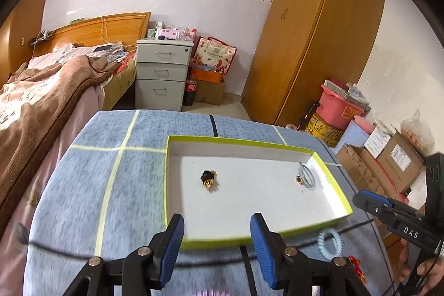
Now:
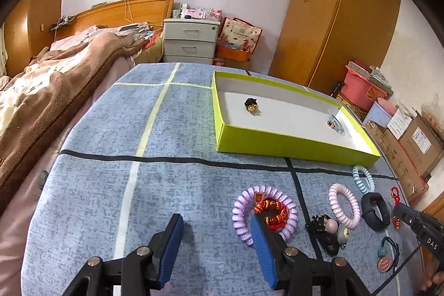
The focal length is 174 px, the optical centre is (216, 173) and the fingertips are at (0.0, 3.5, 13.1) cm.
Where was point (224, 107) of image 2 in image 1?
[178, 187]
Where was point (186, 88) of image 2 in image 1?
[140, 155]
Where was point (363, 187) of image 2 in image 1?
[327, 254]
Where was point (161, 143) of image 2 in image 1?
[115, 243]
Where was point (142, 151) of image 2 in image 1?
[99, 251]
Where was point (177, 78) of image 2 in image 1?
[133, 138]
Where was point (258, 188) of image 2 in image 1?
[206, 292]
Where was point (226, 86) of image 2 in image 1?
[184, 150]
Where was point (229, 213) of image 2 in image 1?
out of view
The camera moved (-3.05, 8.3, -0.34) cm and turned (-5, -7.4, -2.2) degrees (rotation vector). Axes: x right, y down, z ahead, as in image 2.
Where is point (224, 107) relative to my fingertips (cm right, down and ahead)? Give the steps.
In image 1: (178, 187)
Lens distortion: small
Without the rotation = (178, 187) rotated by (5, 7.4, 2.2) degrees = (201, 171)
Shift in y = 171 - 107 = 64 px
Pixels from centre = 171 - 173 = -2 px
Depth = (focal length * move down - pixels from centre * move ahead) / shift = (174 * 8.3 - (-2) * (-0.34)) / 64 = (1444.2 - 0.68) / 64 = 1443.52 / 64 = 22.6 cm
Right of the camera: about 1.2 cm
Down from the camera: about -8.9 cm
Offset = (right, down, depth) - fingertips = (1.2, -8.9, 22.6) - (0.0, 3.5, 13.1) = (1.2, -12.4, 9.5) cm
Between the fingers? no
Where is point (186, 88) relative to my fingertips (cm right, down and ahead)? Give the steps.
In image 1: (140, 155)
Lens distortion: too large to triangulate
Depth by eye: about 24.8 cm
Right of the camera: about -4.7 cm
Down from the camera: about -13.3 cm
Offset = (right, down, depth) - fingertips = (-4.7, -13.3, 24.8) - (0.0, 3.5, 13.1) = (-4.7, -16.8, 11.7) cm
Between the fingers? no
